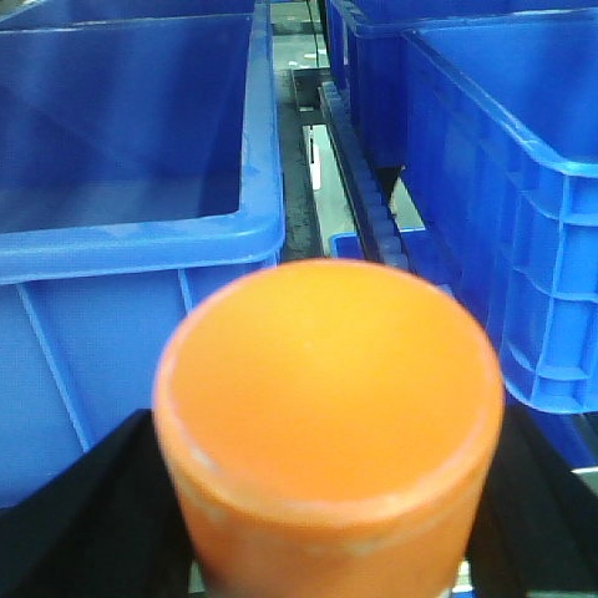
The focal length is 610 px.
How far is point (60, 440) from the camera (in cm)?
30.8
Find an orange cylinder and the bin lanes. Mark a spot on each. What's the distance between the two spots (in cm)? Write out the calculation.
Orange cylinder: pixel (328, 399), depth: about 7.7 cm
Bin lanes: pixel (365, 201), depth: about 63.3 cm
Gap across the image: about 10.0 cm
Depth gap = 63.3 - 7.7 = 55.6 cm
Straight-line distance = sqrt(gap across the image^2 + depth gap^2) = sqrt(10.0^2 + 55.6^2) = 56.5 cm
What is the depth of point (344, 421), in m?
0.07
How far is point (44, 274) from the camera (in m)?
0.24
